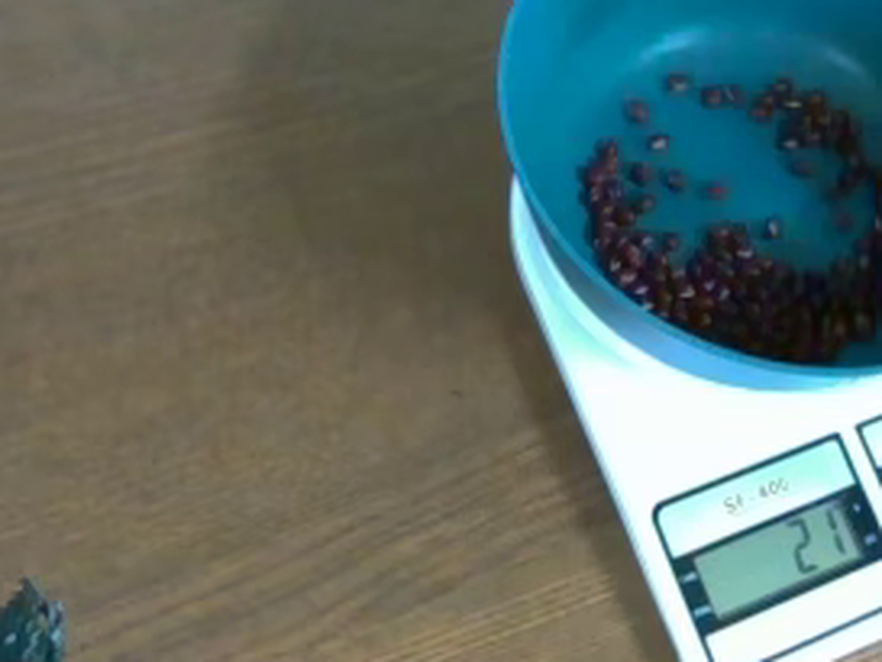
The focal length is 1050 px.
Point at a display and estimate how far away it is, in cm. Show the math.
Location: (799, 547)
Edges: (704, 590), (850, 529)
Size in pixels = sqrt((850 - 704)^2 + (590 - 529)^2) = 158 px
Physical size ≈ 5.1 cm
Distance from the camera = focal length * physical size / size in pixels = 1050 * 5.1 / 158 = 33.9 cm
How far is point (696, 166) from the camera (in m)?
0.356
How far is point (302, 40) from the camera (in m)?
0.411
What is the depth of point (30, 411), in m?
0.342
